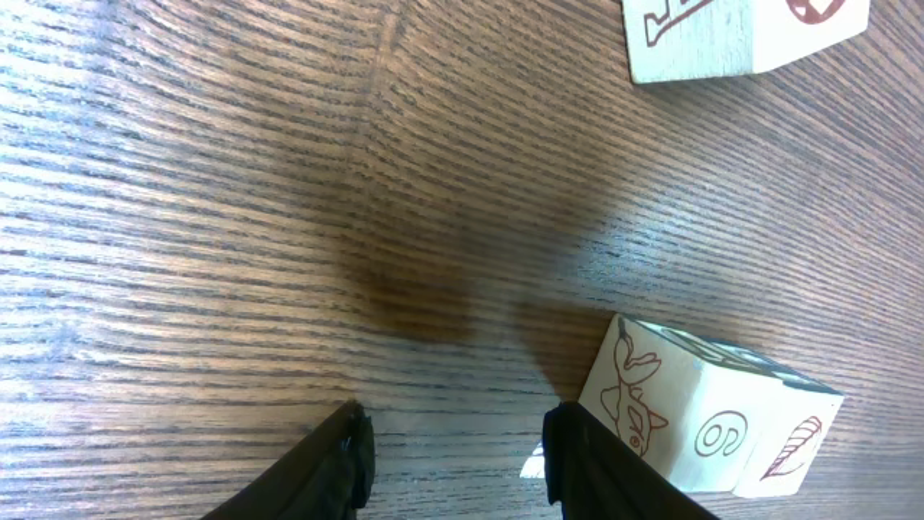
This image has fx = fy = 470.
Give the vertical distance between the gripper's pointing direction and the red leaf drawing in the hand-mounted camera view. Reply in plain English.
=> 0.027 m down in the wrist view.
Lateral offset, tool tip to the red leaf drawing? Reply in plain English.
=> Probably 0.083 m to the right.
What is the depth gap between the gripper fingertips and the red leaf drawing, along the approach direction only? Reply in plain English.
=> Still 0.012 m.
